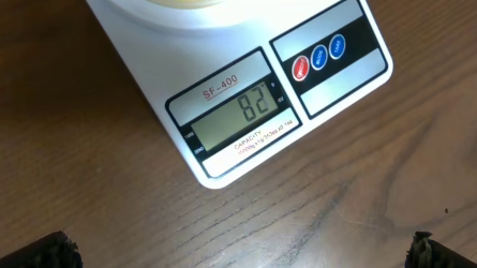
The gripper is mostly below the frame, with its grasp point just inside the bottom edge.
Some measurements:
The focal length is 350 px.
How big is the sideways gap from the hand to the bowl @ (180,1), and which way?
Left 3.0 cm.
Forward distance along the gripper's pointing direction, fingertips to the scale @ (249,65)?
Approximately 13.6 cm.
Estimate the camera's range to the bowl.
Approximately 16.2 cm.
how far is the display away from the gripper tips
Approximately 12.8 cm.
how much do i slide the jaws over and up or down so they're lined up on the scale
Right 0.2 cm, up 1.8 cm.
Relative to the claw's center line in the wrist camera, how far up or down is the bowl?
Up 5.7 cm.
